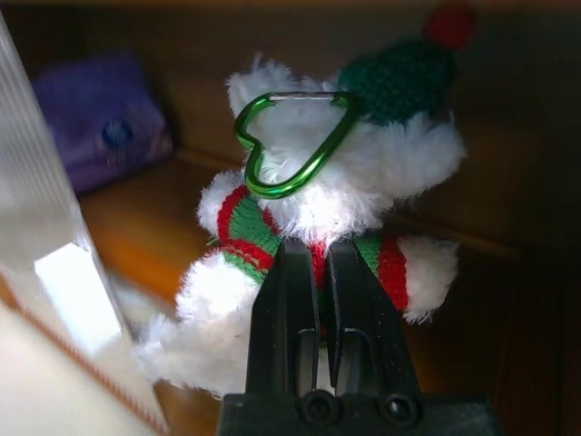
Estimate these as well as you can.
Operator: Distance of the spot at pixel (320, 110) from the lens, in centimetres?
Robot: about 10.4 centimetres
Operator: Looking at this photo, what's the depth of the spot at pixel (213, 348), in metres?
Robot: about 0.112 metres
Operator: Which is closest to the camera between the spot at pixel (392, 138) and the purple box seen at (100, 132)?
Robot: the spot at pixel (392, 138)
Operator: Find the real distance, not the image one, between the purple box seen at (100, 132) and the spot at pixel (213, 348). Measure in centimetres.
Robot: about 36.1 centimetres
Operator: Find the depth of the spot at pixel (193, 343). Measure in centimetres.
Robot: about 11.4 centimetres
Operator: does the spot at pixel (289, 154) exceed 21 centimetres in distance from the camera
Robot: no
